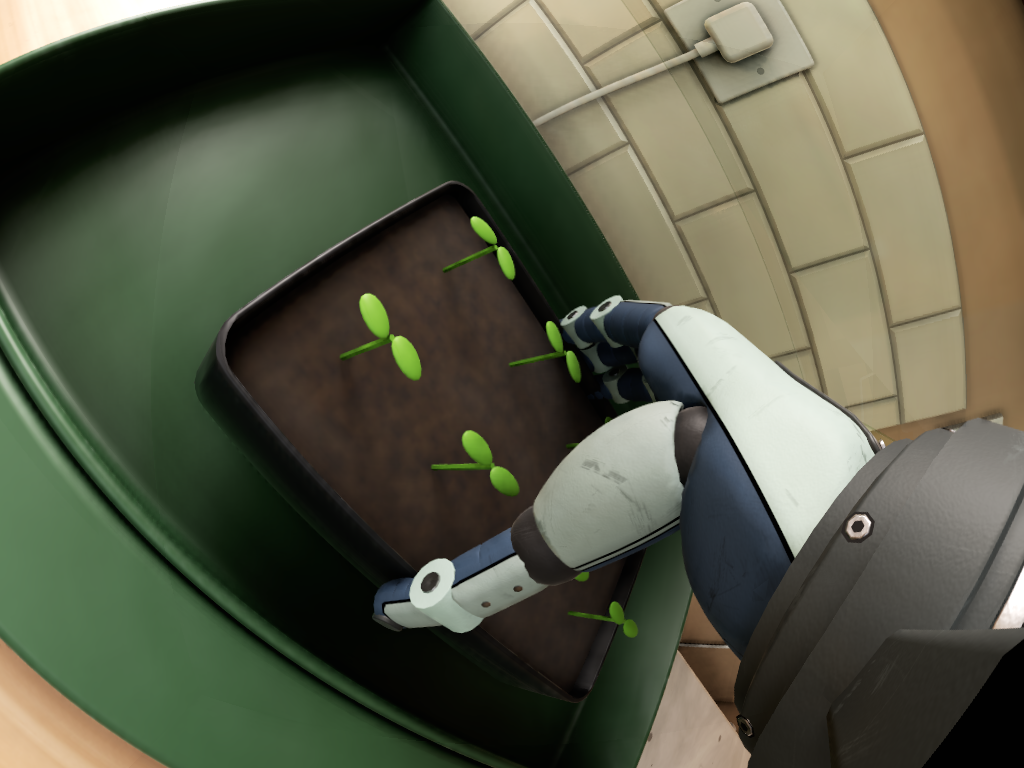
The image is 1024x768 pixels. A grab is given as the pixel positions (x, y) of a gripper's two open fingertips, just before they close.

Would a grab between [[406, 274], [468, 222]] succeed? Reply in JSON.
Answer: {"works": true}

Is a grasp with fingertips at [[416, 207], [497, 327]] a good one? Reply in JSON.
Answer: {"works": false, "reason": "blocked"}

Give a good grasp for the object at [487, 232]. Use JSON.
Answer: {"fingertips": [[399, 295], [500, 244]]}

